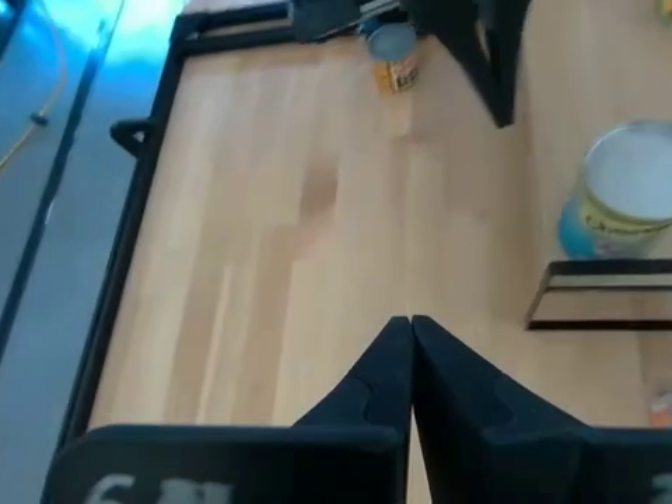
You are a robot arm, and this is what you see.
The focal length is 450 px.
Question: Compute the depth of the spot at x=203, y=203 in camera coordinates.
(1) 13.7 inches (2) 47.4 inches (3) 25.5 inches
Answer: (3) 25.5 inches

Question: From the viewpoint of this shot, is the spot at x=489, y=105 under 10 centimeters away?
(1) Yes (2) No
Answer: (2) No

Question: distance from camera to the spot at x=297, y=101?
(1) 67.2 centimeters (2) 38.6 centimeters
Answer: (1) 67.2 centimeters

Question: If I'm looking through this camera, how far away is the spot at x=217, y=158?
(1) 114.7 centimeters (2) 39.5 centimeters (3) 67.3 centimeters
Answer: (3) 67.3 centimeters

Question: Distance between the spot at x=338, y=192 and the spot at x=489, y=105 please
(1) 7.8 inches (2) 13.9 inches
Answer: (2) 13.9 inches

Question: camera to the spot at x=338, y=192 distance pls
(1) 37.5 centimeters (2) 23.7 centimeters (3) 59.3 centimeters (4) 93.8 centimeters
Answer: (3) 59.3 centimeters

